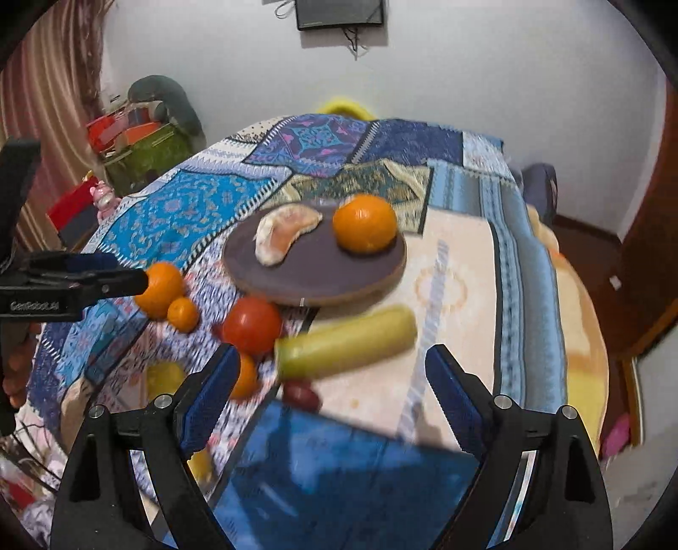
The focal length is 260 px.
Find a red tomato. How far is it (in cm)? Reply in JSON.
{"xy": [253, 323], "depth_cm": 18.3}
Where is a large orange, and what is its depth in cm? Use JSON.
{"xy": [365, 222], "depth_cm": 24.6}
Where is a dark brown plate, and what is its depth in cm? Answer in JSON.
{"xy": [316, 273], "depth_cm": 25.5}
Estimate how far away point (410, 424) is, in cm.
16.1
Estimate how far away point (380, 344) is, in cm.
18.5
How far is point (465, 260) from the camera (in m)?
0.26
